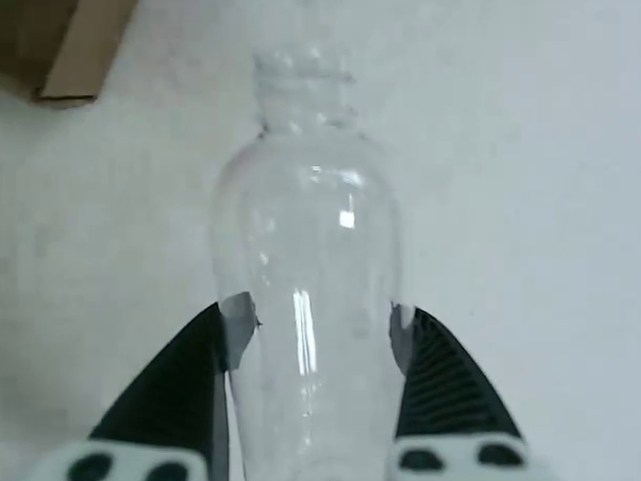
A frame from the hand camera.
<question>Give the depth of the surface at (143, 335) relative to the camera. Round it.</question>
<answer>roughly 0.24 m</answer>
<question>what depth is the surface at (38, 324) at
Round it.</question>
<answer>roughly 0.24 m</answer>
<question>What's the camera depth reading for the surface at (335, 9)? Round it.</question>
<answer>roughly 0.20 m</answer>
